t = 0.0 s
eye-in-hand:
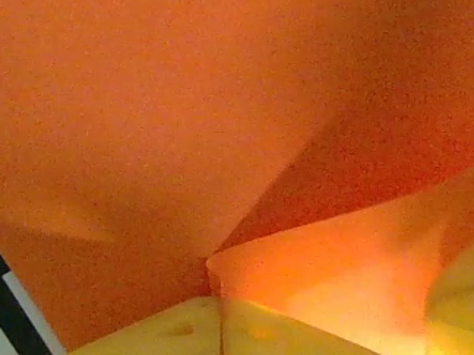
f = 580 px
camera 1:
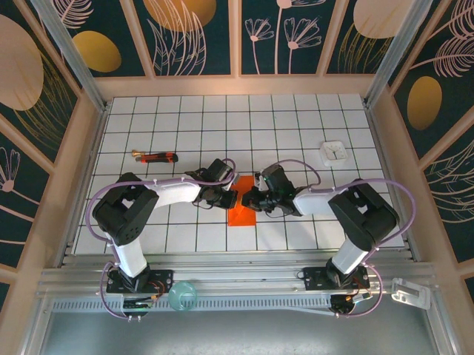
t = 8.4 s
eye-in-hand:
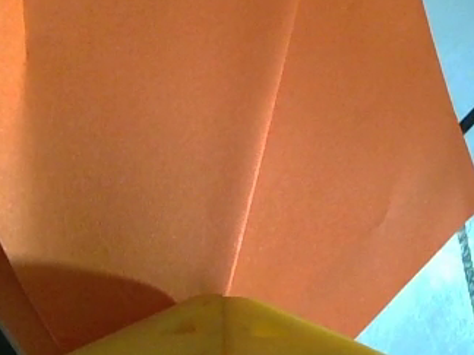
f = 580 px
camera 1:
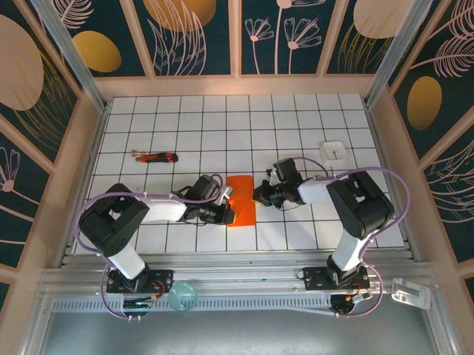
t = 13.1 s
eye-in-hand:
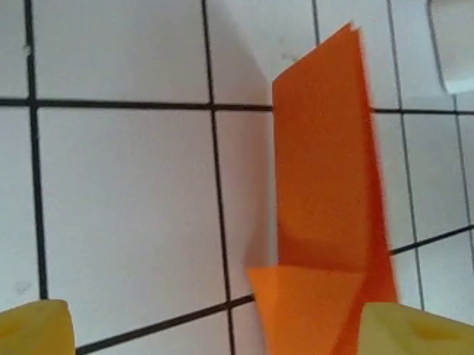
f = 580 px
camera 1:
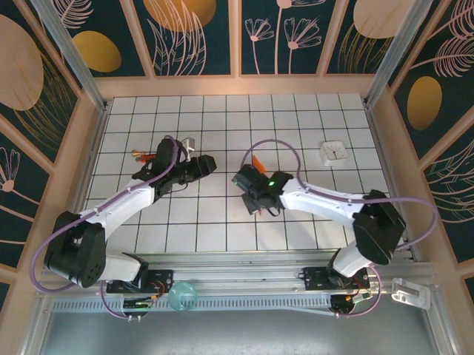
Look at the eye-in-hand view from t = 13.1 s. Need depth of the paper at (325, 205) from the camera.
27.8 cm or so.

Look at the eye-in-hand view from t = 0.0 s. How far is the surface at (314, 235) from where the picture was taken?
Approximately 9.8 cm.

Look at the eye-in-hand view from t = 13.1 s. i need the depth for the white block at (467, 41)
About 47.7 cm from the camera.

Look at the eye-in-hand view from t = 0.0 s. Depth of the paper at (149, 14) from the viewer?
It's about 8.2 cm away.

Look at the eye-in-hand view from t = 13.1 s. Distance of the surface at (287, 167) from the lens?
It's 31.1 cm away.

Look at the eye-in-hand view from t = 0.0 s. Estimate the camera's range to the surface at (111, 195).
The camera is 8.6 cm from the surface at (111, 195).

